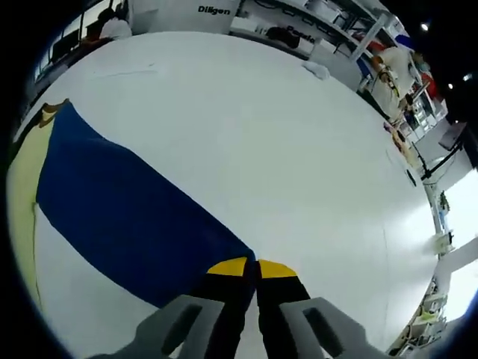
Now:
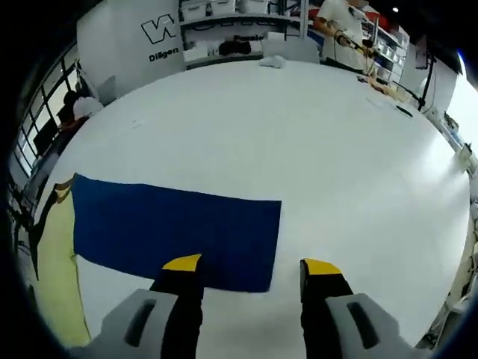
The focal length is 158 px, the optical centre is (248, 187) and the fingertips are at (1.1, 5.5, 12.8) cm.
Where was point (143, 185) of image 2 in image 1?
[125, 150]
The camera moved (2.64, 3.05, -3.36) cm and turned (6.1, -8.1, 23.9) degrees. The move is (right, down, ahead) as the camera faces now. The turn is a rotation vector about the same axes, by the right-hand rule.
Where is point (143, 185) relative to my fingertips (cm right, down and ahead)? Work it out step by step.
Match in image 1: (125, 150)
Lens distortion: too large to triangulate
Estimated depth ≈ 17.7 cm
Right of the camera ≈ -14.0 cm
Down from the camera ≈ -0.2 cm
From the fingertips = (right, down, depth) - fingertips = (-14.0, -0.2, 17.7) - (1.1, 5.5, 12.8) = (-15.1, -5.7, 4.9) cm
Between the fingers? no
